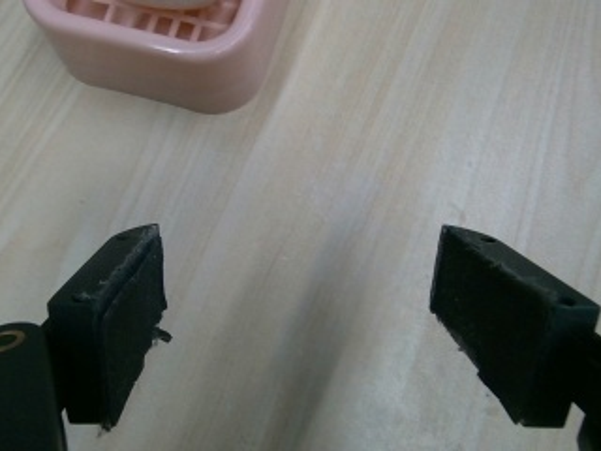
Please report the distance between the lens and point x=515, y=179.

The camera is 16.3 centimeters from point x=515, y=179.

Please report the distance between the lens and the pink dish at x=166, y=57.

The camera is 13.1 centimeters from the pink dish at x=166, y=57.

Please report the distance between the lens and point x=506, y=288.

The camera is 7.9 centimeters from point x=506, y=288.

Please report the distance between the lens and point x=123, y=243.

The camera is 8.4 centimeters from point x=123, y=243.

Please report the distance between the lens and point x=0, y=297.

The camera is 13.8 centimeters from point x=0, y=297.

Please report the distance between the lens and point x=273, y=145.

The camera is 15.8 centimeters from point x=273, y=145.

